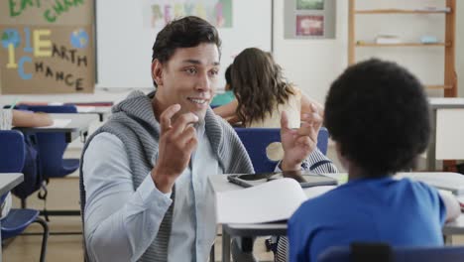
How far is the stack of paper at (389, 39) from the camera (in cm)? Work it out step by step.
Opposite edges: (374, 39), (401, 39)
Physical span ≈ 23.7 cm
Span in the image = 401 - 374 = 27 px
Focal length ≈ 690 px
Depth = focal length × physical span / span in the image = 690 × 23.7 / 27 = 605.7 cm
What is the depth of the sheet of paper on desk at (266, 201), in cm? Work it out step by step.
Opposite edges: (216, 214), (306, 194)
Physical span ≈ 16.1 cm
Span in the image = √((306 - 216)² + (214 - 194)²) = 92 px
Depth = focal length × physical span / span in the image = 690 × 16.1 / 92 = 120.8 cm
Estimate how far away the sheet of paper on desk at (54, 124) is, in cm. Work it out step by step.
Opposite edges: (37, 127), (71, 120)
Physical span ≈ 18.6 cm
Span in the image = √((71 - 37)² + (127 - 120)²) = 35 px
Depth = focal length × physical span / span in the image = 690 × 18.6 / 35 = 366.7 cm
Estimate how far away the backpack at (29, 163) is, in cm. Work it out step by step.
Opposite edges: (31, 137), (20, 198)
Physical span ≈ 31.6 cm
Span in the image = √((31 - 20)² + (198 - 137)²) = 62 px
Depth = focal length × physical span / span in the image = 690 × 31.6 / 62 = 351.7 cm
